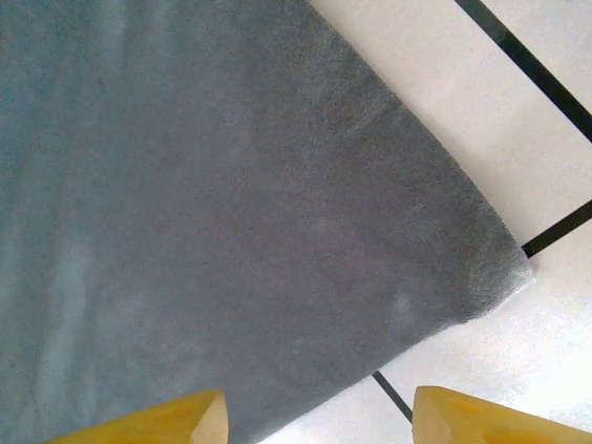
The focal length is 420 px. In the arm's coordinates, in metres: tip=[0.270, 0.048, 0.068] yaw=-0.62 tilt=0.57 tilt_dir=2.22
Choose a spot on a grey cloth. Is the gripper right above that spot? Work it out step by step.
Grey cloth: at (216, 209)
Going straight down, the gripper lands at: (406, 314)
Gap right in the image ≈ -0.080 m
Gap up in the image ≈ 0.030 m
Image right, in the arm's axes = (cos(yaw), sin(yaw)) = (cos(-0.62), sin(-0.62)) = (0.814, -0.581)
Image up, in the arm's axes = (-sin(yaw), cos(yaw)) = (0.581, 0.814)
Move = gap right × image right + gap up × image up = -0.080 × (0.814, -0.581) + 0.030 × (0.581, 0.814) = (-0.048, 0.071) m
New position = tip + move = (0.270, 0.048) + (-0.048, 0.071) = (0.222, 0.119) m
Distance to move = √((-0.048)² + 0.071²) = 0.086 m
Lined up (within 0.02 m)? 0.086 ≥ 0.02, so no
